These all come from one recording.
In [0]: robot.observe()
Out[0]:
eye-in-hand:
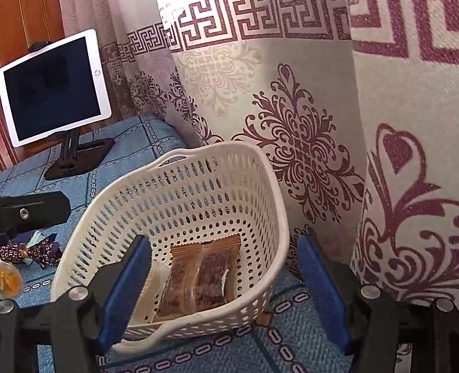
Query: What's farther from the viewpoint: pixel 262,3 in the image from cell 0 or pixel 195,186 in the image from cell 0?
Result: Between pixel 195,186 in the image from cell 0 and pixel 262,3 in the image from cell 0, the one that lies farther from the camera is pixel 195,186 in the image from cell 0.
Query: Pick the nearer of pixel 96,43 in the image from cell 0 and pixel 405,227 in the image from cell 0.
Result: Checking pixel 96,43 in the image from cell 0 against pixel 405,227 in the image from cell 0, the one with less depth is pixel 405,227 in the image from cell 0.
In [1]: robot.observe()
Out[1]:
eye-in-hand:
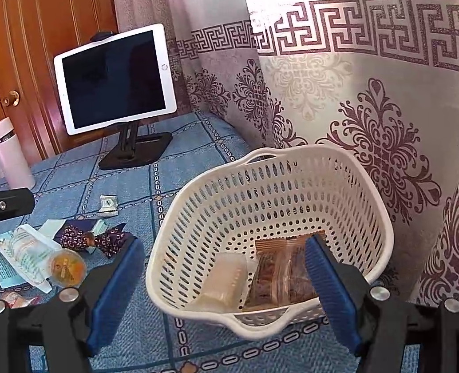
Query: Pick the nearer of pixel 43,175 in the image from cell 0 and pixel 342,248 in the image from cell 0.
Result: Looking at pixel 43,175 in the image from cell 0 and pixel 342,248 in the image from cell 0, what sits nearer the lens is pixel 342,248 in the image from cell 0.
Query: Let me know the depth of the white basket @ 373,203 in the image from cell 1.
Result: The white basket @ 373,203 in the image from cell 1 appears at a camera distance of 166 mm.
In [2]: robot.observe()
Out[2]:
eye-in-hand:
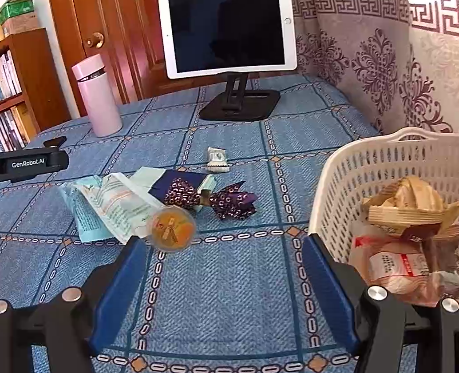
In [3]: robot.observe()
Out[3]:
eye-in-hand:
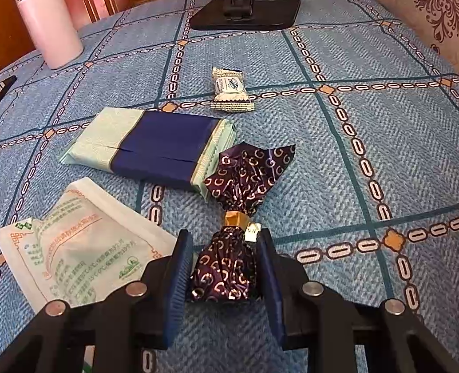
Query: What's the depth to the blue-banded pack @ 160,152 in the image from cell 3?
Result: The blue-banded pack @ 160,152 in the image from cell 3 sits 158 mm from the camera.
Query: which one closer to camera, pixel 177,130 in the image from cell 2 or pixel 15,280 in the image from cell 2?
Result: Looking at pixel 177,130 in the image from cell 2 and pixel 15,280 in the image from cell 2, the camera sits closer to pixel 15,280 in the image from cell 2.
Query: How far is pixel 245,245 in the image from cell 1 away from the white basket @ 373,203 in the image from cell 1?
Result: Going straight from pixel 245,245 in the image from cell 1 to the white basket @ 373,203 in the image from cell 1 covers 139 mm.
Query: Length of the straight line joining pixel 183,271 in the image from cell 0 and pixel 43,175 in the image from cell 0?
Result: Measured in 3D, the distance from pixel 183,271 in the image from cell 0 to pixel 43,175 in the image from cell 0 is 453 mm.
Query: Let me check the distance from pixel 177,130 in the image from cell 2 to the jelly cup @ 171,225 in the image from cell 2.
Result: Between pixel 177,130 in the image from cell 2 and the jelly cup @ 171,225 in the image from cell 2, the distance is 264 mm.
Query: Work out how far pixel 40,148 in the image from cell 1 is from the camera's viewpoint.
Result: Seen from the camera, pixel 40,148 in the image from cell 1 lies at a depth of 983 mm.
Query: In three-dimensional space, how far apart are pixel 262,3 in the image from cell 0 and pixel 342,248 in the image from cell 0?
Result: From pixel 262,3 in the image from cell 0 to pixel 342,248 in the image from cell 0 it is 207 mm.
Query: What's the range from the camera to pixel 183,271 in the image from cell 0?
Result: The image puts pixel 183,271 in the image from cell 0 at a depth of 205 mm.
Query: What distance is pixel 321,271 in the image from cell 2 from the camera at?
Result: The distance from the camera to pixel 321,271 in the image from cell 2 is 90 mm.
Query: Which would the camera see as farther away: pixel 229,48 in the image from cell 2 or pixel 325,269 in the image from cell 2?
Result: Seen from the camera, of pixel 229,48 in the image from cell 2 and pixel 325,269 in the image from cell 2 the further one is pixel 229,48 in the image from cell 2.
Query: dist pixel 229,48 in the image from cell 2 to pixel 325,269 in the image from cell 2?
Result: Going straight from pixel 229,48 in the image from cell 2 to pixel 325,269 in the image from cell 2 covers 422 mm.
